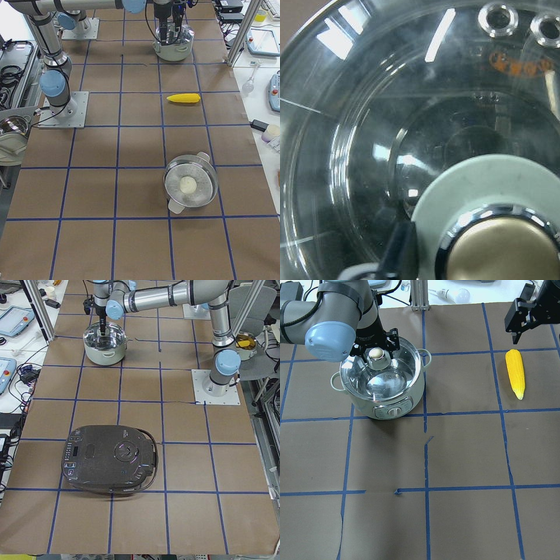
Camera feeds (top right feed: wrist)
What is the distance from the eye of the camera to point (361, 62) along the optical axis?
0.19 meters

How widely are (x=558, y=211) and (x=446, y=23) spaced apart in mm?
108

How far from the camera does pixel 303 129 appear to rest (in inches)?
7.51

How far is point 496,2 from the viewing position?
0.17 meters

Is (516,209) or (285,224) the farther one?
(285,224)

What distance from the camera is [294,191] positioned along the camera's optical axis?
0.644ft

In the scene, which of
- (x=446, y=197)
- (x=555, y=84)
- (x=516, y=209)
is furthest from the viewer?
(x=555, y=84)

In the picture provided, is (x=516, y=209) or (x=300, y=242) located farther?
(x=300, y=242)

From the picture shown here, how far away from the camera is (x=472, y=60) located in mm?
206

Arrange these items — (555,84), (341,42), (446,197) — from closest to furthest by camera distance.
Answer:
(446,197) < (341,42) < (555,84)

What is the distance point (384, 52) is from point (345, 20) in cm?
2.2

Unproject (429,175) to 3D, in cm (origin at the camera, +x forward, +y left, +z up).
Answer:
(21.7, -0.5, -2.0)

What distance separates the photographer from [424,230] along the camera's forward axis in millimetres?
146

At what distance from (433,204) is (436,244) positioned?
0.01 metres

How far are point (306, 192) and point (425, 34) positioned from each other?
98mm

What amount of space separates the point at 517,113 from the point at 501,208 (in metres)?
0.13

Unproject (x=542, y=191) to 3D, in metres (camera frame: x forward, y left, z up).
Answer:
(0.139, -0.045, -0.019)

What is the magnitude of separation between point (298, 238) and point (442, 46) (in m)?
0.12

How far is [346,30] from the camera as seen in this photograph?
0.583 feet

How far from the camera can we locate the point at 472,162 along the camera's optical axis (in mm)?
141

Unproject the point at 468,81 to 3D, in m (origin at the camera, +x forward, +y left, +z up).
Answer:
(0.216, -0.027, 0.033)

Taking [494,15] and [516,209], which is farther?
[494,15]

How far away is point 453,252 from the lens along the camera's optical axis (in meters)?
0.12
